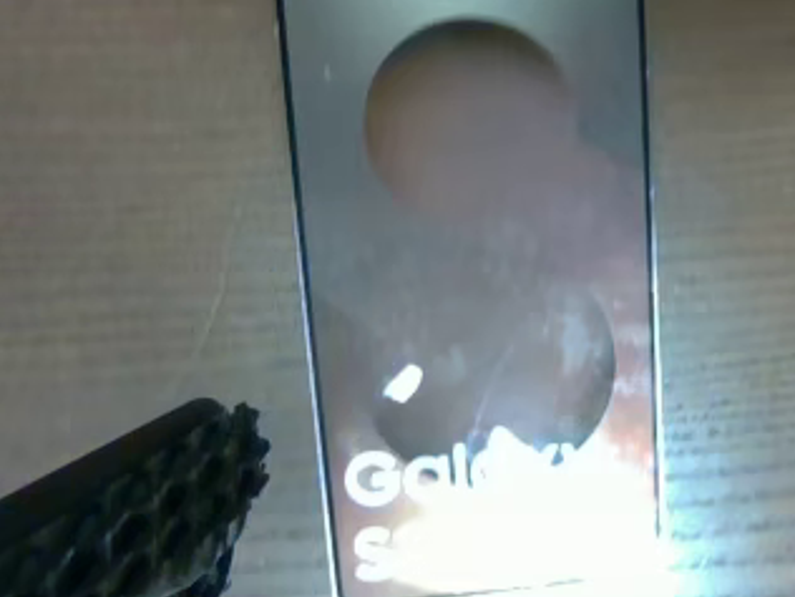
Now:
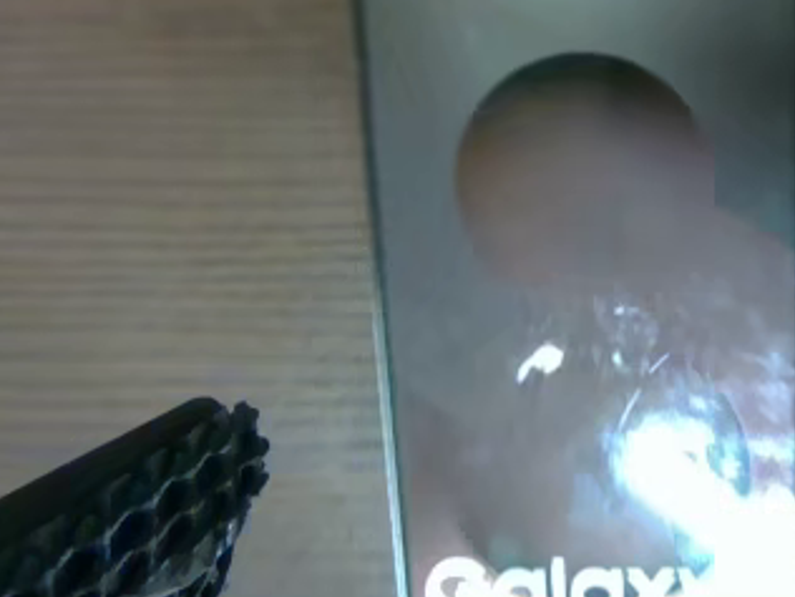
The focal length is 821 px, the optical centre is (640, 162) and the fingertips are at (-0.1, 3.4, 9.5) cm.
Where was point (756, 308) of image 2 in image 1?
[613, 221]
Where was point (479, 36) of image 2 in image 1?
[381, 6]
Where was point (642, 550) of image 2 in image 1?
[533, 431]
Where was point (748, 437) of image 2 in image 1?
[613, 332]
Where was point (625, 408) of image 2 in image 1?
[513, 314]
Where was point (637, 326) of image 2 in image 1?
[520, 242]
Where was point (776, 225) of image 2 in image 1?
[629, 156]
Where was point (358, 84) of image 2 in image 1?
[277, 47]
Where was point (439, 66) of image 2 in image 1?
[347, 31]
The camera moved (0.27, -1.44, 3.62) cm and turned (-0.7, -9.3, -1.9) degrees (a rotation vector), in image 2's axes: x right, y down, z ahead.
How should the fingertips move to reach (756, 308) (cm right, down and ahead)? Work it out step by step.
Same point in image 1: (613, 221)
Lens distortion: small
Without the rotation = (613, 221) rotated by (0.7, 9.3, 1.9) degrees = (745, 213)
Shift in y = 213 - 308 = -95 px
Pixels from centre = 213 - 162 = 51 px
Depth = (focal length * move down - pixels from centre * move ahead) / shift = (821 * (-1.44) - 51 * 3.62) / (-95) = (-1182.24 - 184.62) / (-95) = -1366.86 / (-95) = 14.4 cm
Right of the camera = (x - centre x) * depth / focal length = (756 - 640) * 14.4 / 821 = 2.0 cm
Down from the camera = (y - centre y) * depth / focal length = (308 - 162) * 14.4 / 821 = 2.6 cm
Offset = (right, down, depth) - fingertips = (2.0, 2.6, 14.4) - (-0.1, 3.4, 9.5) = (2.1, -0.8, 4.9) cm
Between the fingers? no
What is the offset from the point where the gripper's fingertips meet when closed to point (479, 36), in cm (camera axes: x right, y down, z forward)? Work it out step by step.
Same point in image 1: (381, 6)
Lens distortion: small
Without the rotation = (381, 6) rotated by (0.7, 9.3, 1.9) degrees = (526, -5)
Shift in x = 526 - 479 = 47 px
Pixels from centre = 526 - 640 = -114 px
Depth = (focal length * move right - pixels from centre * move ahead) / shift = (821 * 0.27 - (-114) * 3.62) / 47 = (221.67 - (-412.68)) / 47 = 634.35 / 47 = 13.5 cm
Right of the camera = (x - centre x) * depth / focal length = (479 - 640) * 13.5 / 821 = -2.6 cm
Down from the camera = (y - centre y) * depth / focal length = (36 - 162) * 13.5 / 821 = -2.1 cm
Offset = (right, down, depth) - fingertips = (-2.6, -2.1, 13.5) - (-0.1, 3.4, 9.5) = (-2.5, -5.5, 4.0) cm
Between the fingers? no
